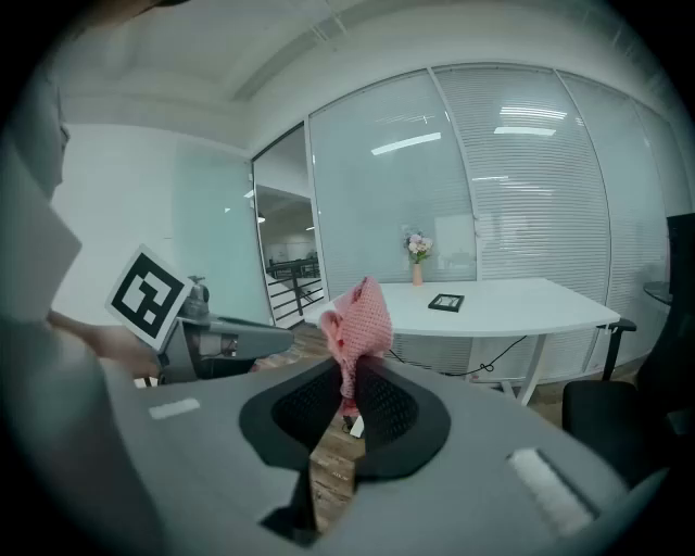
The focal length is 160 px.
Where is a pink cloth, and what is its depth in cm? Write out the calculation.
Position in the image: (358, 329)
Edges: (332, 352), (391, 337)
Span in the image = sqrt((391 - 332)^2 + (352 - 337)^2) = 61 px
Actual span ≈ 4.0 cm
Depth = focal length * actual span / span in the image = 160 * 4.0 / 61 = 10.5 cm
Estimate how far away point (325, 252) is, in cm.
128.8
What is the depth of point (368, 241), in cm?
110.1
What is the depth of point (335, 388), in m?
0.09
